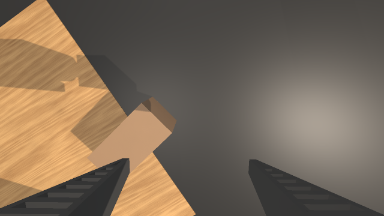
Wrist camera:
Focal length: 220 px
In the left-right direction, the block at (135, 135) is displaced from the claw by 6 cm left.
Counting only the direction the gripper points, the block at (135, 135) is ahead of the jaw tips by 9 cm.
